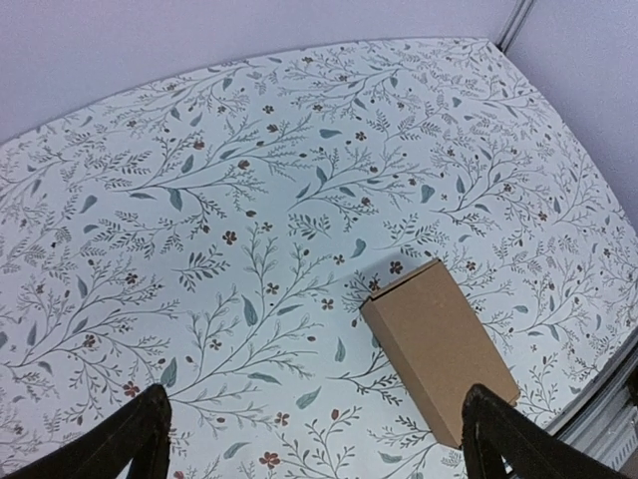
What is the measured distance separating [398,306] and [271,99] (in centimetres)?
35.9

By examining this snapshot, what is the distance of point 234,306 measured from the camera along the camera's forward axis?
35.6 centimetres

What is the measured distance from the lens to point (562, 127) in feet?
1.861

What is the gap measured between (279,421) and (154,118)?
0.448 metres

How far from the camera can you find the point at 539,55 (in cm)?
61.9

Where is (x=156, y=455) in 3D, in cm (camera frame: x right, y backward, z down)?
(-4.8, -7.9, 6.6)

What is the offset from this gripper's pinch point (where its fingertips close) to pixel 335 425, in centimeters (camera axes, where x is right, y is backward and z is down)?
(2.0, -21.9, 14.4)

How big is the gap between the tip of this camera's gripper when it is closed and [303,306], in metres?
0.273

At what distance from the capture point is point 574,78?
55.5 centimetres

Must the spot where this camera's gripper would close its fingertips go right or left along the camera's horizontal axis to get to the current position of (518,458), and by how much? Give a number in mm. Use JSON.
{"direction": "right", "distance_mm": 48}

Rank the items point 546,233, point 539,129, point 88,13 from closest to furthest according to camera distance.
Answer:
point 88,13 < point 546,233 < point 539,129

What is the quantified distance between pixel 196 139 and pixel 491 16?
2.357 ft

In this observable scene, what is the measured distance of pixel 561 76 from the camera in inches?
23.05

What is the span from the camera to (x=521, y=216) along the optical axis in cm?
44.9

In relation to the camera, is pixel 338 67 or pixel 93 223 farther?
pixel 338 67

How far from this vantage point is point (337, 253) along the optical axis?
0.394 meters

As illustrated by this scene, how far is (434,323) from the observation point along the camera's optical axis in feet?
1.035

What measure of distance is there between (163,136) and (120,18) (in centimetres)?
20.0

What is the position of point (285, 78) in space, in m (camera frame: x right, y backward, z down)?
(-0.049, -0.517, -0.256)

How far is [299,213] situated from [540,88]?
0.704 metres

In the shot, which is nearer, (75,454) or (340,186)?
(75,454)

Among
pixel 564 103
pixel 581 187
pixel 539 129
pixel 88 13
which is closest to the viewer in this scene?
pixel 88 13

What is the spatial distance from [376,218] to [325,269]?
96mm

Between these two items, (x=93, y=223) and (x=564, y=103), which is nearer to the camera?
(x=93, y=223)

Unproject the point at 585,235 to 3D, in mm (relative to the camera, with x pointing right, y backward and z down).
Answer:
(458, -452, 1)

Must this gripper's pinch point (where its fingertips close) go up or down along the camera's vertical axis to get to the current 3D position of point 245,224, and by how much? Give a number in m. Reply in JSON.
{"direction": "up", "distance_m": 0.065}

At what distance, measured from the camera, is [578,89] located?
557 millimetres
